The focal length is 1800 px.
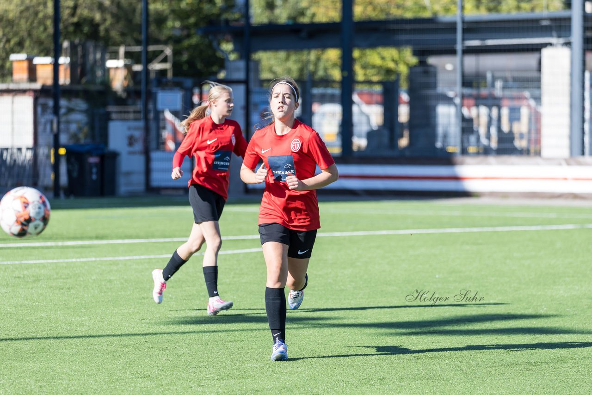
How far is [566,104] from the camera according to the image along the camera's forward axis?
46.8 meters

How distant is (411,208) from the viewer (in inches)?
1604

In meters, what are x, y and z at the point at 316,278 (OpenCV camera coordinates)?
(0.23, 0.90, 20.02)

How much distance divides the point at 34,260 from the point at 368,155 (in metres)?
28.8

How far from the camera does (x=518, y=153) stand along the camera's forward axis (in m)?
47.4

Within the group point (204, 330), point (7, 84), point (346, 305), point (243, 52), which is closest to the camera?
point (204, 330)

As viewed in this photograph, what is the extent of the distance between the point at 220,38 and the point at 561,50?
25331 mm

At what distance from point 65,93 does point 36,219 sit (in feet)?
143

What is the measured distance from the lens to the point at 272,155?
1252cm

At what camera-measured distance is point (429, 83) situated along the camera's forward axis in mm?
52219

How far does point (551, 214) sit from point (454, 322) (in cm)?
2275

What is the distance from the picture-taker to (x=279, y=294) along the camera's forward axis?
40.3ft

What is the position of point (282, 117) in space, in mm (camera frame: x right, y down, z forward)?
(-90, -547, 12297)

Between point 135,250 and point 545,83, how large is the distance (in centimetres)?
2575

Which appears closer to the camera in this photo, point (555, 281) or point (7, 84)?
point (555, 281)

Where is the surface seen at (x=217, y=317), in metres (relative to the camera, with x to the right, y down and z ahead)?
(-0.66, 1.01, 15.23)

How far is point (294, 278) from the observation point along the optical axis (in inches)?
533

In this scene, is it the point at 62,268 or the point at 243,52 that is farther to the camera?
the point at 243,52

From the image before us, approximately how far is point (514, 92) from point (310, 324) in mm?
38026

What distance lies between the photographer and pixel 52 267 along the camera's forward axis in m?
20.9

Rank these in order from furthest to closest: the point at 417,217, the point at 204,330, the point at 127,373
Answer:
the point at 417,217 → the point at 204,330 → the point at 127,373

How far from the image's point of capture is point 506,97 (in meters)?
51.6
